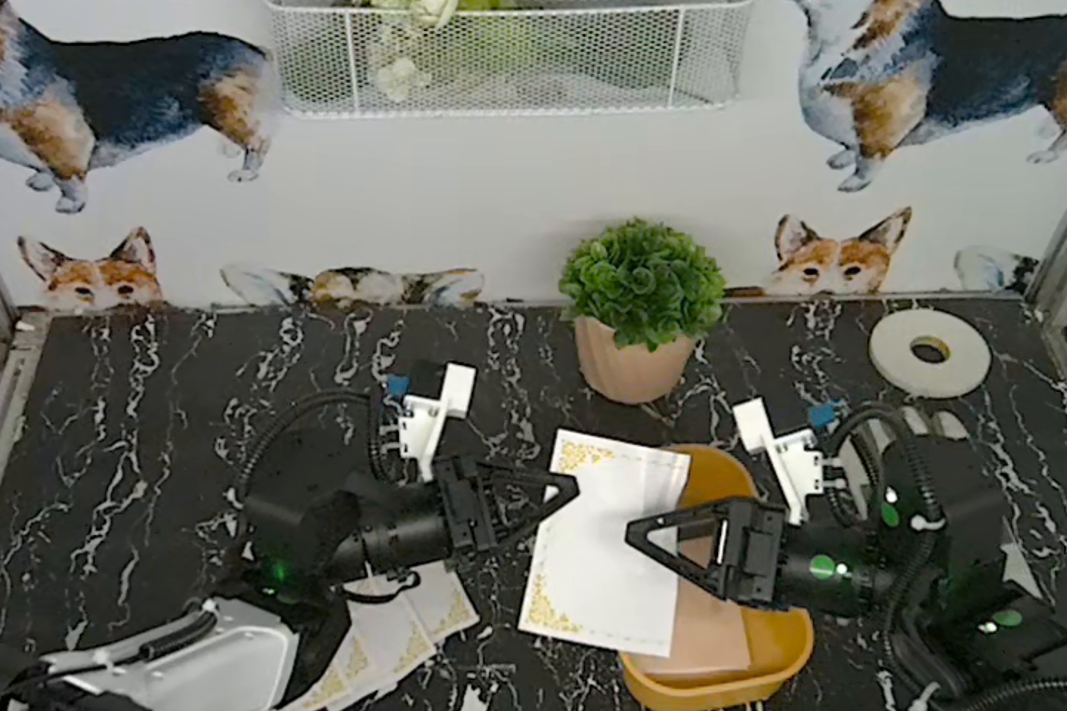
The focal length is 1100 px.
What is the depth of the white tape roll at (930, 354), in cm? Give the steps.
Opposite edges: (869, 354), (992, 354)
True size ≈ 12.9 cm
Apparent size = 992 − 869 = 123 px
Distance from the camera = focal length × true size ÷ apparent size = 1100 × 12.9 ÷ 123 = 115.4 cm
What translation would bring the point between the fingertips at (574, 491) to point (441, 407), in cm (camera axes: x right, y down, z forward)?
-9.4, -6.0, -0.9
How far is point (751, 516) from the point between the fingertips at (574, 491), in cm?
13.2
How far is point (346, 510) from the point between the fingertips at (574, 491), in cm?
17.5
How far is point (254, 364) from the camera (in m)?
1.20
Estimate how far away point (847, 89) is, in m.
1.08
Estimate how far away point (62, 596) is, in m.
1.01
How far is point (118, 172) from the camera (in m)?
1.13
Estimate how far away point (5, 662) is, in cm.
50.2
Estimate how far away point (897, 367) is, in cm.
118.3
